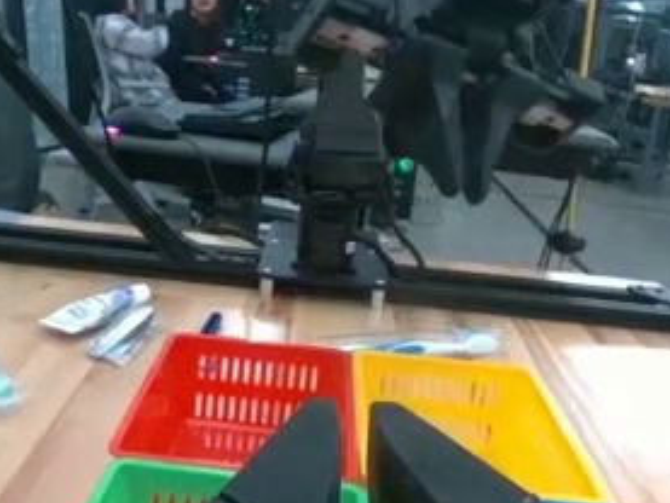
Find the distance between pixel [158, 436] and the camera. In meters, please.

Around 0.423 meters

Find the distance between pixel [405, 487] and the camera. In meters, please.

Around 0.084 meters

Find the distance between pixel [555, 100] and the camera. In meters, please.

Around 0.450 meters

